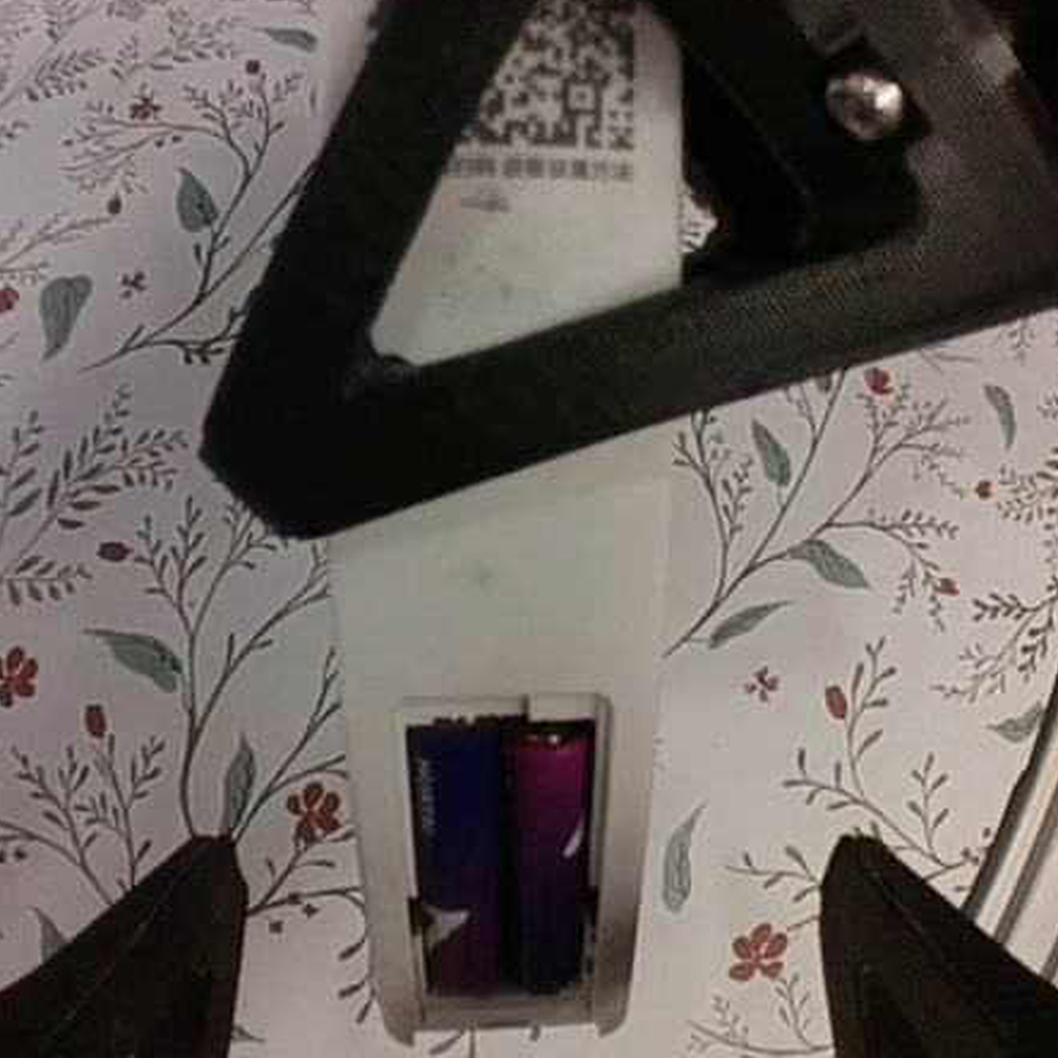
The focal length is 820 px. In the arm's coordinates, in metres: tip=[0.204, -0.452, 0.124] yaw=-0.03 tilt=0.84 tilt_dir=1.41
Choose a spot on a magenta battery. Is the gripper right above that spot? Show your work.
Magenta battery: at (545, 759)
Where the gripper would land: (534, 894)
Gap right in the image ≈ -0.002 m
Gap up in the image ≈ 0.017 m
Image right, in the arm's axes = (cos(yaw), sin(yaw)) = (cos(-0.03), sin(-0.03)) = (1.000, -0.030)
Image up, in the arm's axes = (-sin(yaw), cos(yaw)) = (0.030, 1.000)
Move = gap right · image right + gap up · image up = -0.002 · (1.000, -0.030) + 0.017 · (0.030, 1.000) = (-0.001, 0.017) m
Target = tip + move = (0.204, -0.452) + (-0.001, 0.017) = (0.203, -0.435) m
Distance to move = √((-0.001)² + 0.017²) = 0.017 m
Lined up (within 0.02 m)? 0.017 < 0.02, so yes
